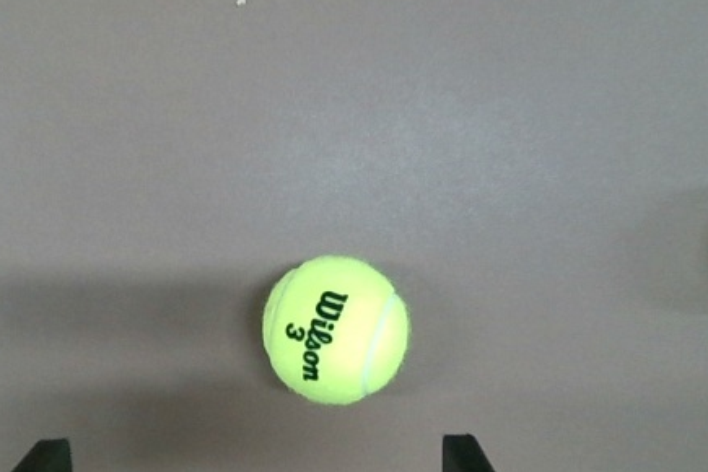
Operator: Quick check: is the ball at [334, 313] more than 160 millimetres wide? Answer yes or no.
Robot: no
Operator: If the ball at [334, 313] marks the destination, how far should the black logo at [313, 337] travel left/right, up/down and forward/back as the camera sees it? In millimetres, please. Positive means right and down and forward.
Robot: 9, -10, 1
